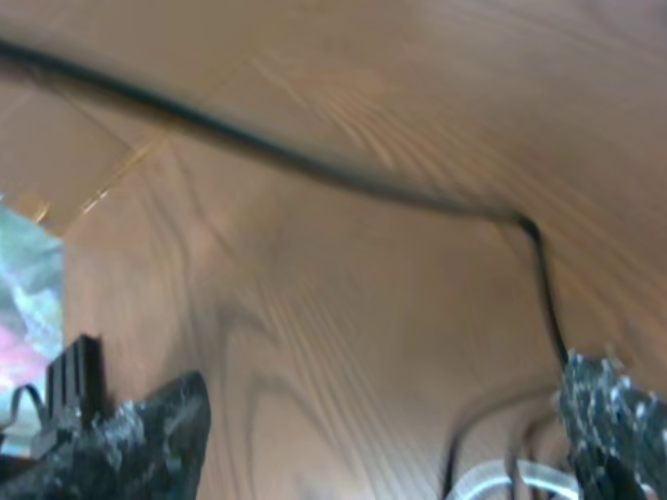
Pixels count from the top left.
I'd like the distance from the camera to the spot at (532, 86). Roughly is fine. Its depth is about 0.38 meters.
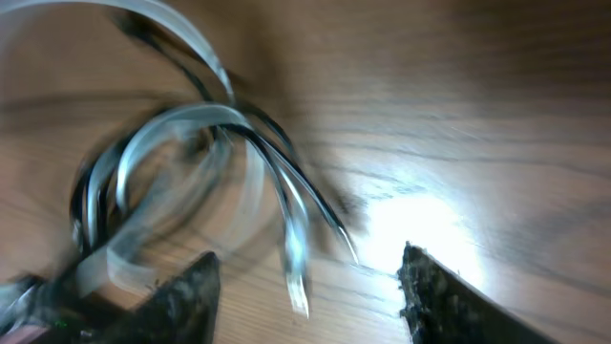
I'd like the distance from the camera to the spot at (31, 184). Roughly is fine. Its depth is about 0.38 meters.
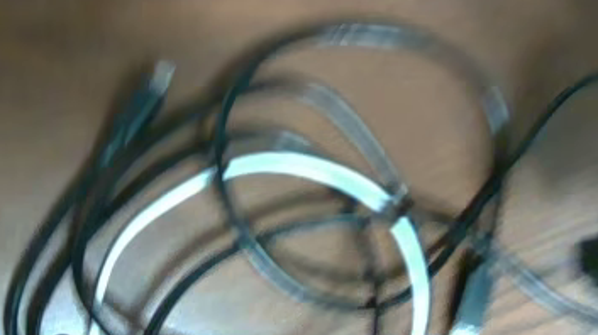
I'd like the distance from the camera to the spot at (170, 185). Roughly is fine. Its depth is about 0.20 meters.
